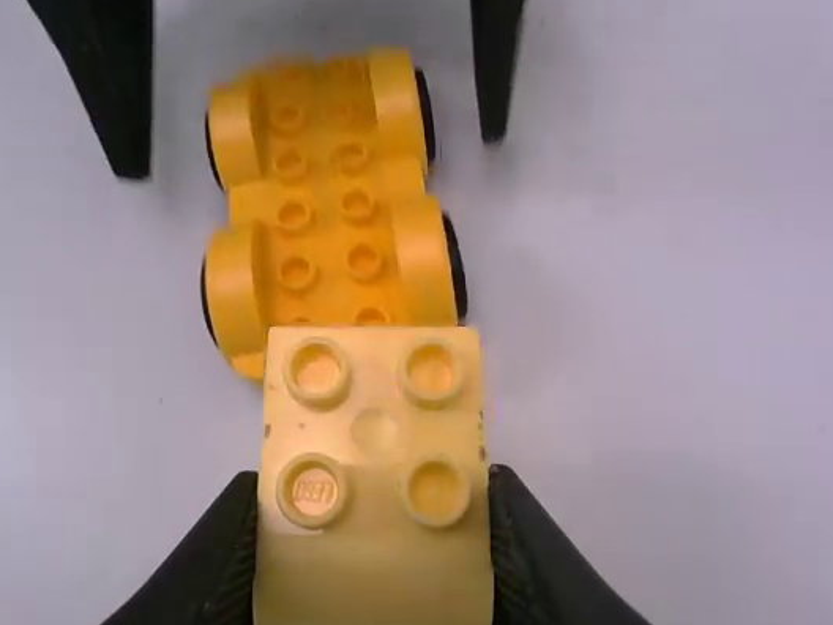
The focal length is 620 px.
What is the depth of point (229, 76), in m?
0.209
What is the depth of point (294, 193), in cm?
15.7
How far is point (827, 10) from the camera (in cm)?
18.9
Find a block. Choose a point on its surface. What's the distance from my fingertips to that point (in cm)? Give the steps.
Where the fingertips would meet: pixel (370, 505), depth ≈ 9.5 cm
Block: pixel (373, 548), depth ≈ 8.1 cm
Ahead = object depth - fingertip depth = 8.1 - 9.5 = -1.4 cm
Right of the fingertips ≈ 0.0 cm
Down from the fingertips ≈ 0.0 cm
Total distance = √(ahead² + right² + down²) = √((-1.4)² + 0.0² + 0.0²) = 1.4 cm
